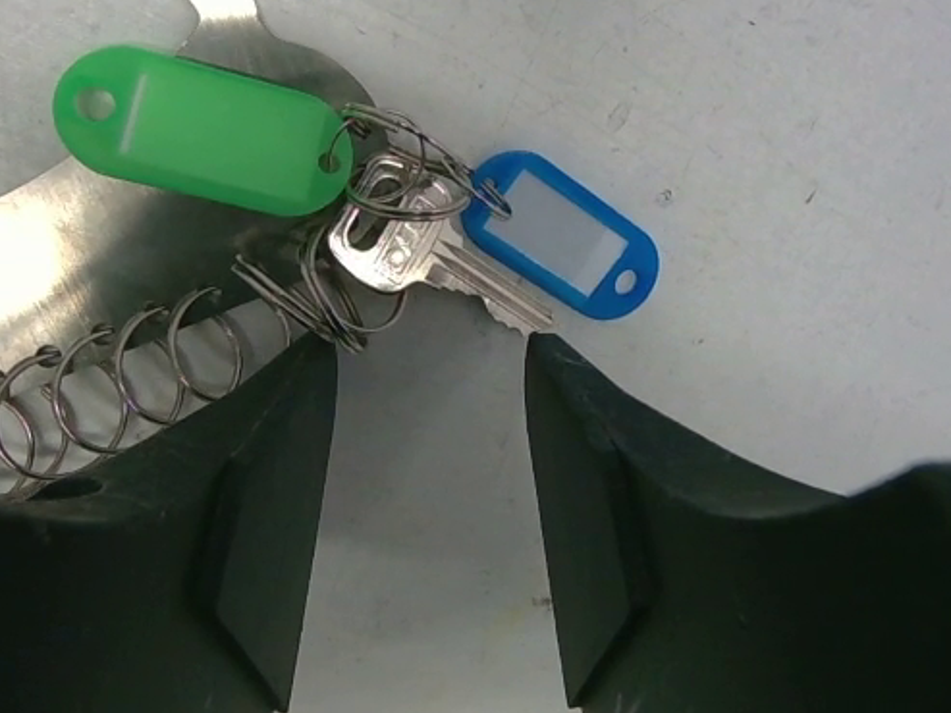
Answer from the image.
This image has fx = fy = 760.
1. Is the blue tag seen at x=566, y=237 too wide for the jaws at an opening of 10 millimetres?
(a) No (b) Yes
(b) Yes
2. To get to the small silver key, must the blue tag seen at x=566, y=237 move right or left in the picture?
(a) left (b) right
(a) left
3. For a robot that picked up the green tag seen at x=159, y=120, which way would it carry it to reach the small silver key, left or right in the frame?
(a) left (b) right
(b) right
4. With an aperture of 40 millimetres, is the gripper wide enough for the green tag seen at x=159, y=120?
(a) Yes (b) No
(a) Yes
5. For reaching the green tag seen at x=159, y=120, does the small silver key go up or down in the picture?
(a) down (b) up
(b) up
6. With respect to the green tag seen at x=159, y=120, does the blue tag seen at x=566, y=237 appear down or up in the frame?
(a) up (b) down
(b) down
